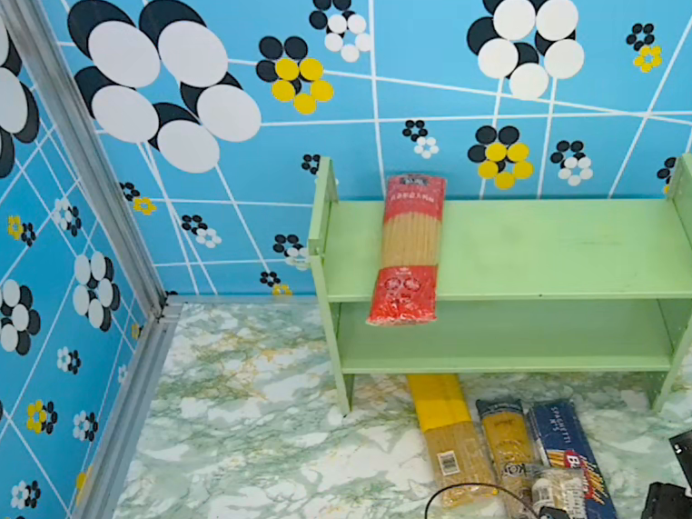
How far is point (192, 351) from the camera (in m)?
1.156
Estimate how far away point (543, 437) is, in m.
1.004
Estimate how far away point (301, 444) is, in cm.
103.5
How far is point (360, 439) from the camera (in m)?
1.038
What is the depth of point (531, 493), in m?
0.920
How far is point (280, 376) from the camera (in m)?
1.121
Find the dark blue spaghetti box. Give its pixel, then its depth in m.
(558, 441), 0.993 m
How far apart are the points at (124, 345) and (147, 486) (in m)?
0.307
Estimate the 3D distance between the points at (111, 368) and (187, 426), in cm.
20.2
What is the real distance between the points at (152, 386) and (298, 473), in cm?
31.6
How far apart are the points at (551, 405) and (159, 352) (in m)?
0.686
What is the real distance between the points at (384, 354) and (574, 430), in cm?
31.1
